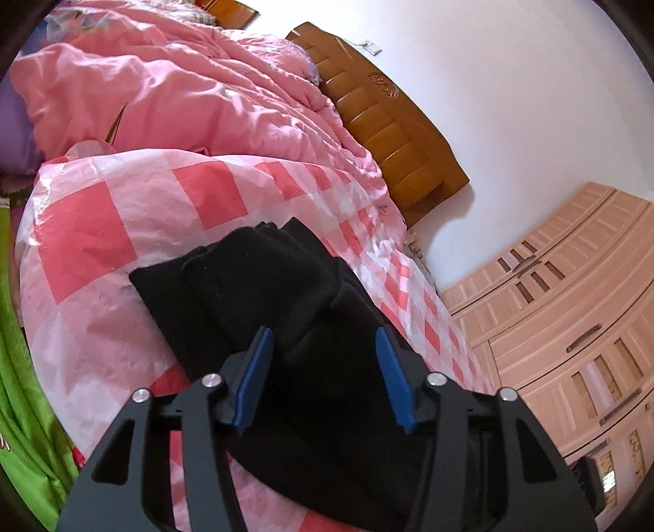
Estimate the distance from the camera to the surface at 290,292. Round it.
The depth of the surface at 290,292 is 14 centimeters.
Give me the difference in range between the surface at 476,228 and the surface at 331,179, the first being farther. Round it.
With the surface at 331,179 set to zero depth, the surface at 476,228 sits at 120 centimeters.
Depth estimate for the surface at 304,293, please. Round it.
The image puts the surface at 304,293 at a depth of 15 centimeters.
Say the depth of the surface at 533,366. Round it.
The distance from the camera to the surface at 533,366 is 74 centimeters.
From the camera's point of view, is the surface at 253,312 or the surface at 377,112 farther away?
Of the surface at 377,112 and the surface at 253,312, the camera is farther from the surface at 377,112.
